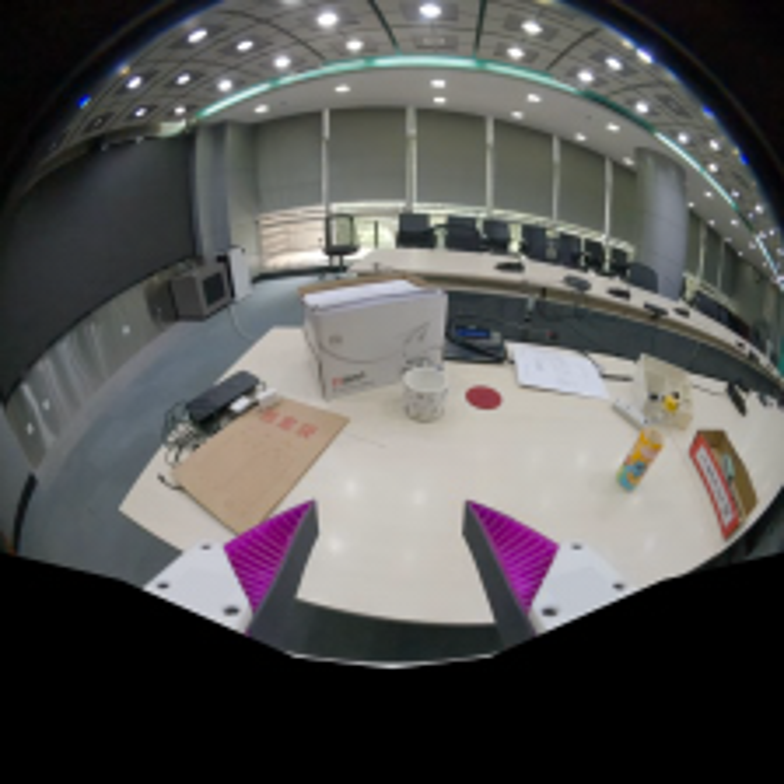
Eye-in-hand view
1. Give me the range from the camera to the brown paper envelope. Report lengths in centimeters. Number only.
51.5
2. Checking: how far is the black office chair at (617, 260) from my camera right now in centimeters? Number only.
460.5
